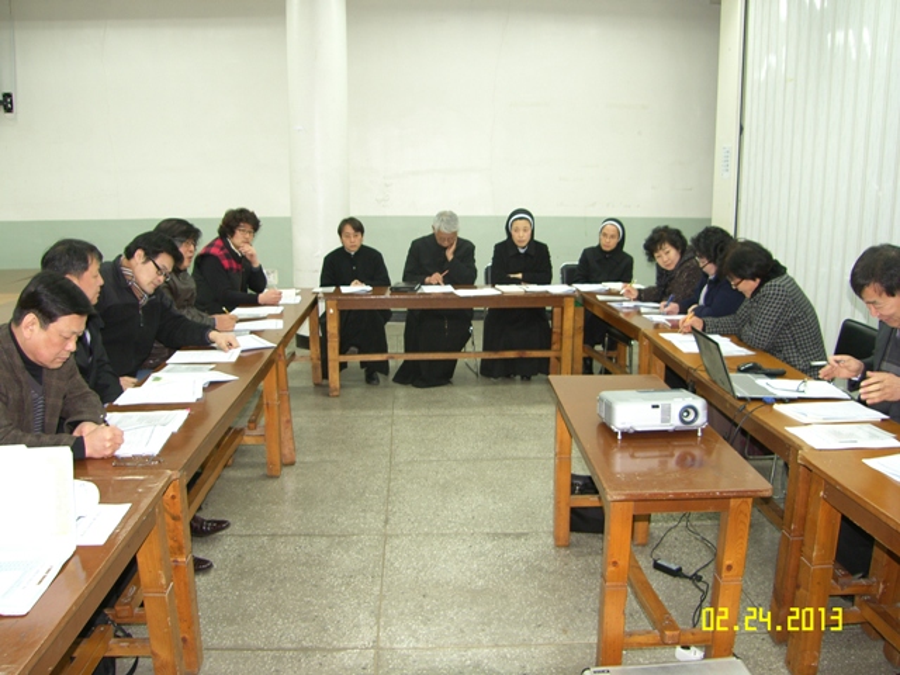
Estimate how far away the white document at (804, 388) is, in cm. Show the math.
Opposite edges: (759, 381), (850, 397)
True size ≈ 35.4 cm
Apparent size = sqrt((850 - 759)^2 + (397 - 381)^2) = 92 px
Focal length ≈ 730 px
Distance from the camera = focal length * true size / apparent size = 730 * 35.4 / 92 = 280.9 cm
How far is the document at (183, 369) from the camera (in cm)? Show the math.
Opposite edges: (161, 368), (214, 368)
True size ≈ 23.2 cm
Apparent size = 214 - 161 = 53 px
Distance from the camera = focal length * true size / apparent size = 730 * 23.2 / 53 = 319.5 cm
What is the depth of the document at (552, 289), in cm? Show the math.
Opposite edges: (523, 288), (575, 288)
True size ≈ 38.1 cm
Apparent size = 575 - 523 = 52 px
Distance from the camera = focal length * true size / apparent size = 730 * 38.1 / 52 = 534.9 cm
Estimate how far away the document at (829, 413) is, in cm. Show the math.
Opposite edges: (773, 406), (886, 418)
True size ≈ 41.0 cm
Apparent size = sqrt((886 - 773)^2 + (418 - 406)^2) = 114 px
Distance from the camera = focal length * true size / apparent size = 730 * 41.0 / 114 = 262.5 cm
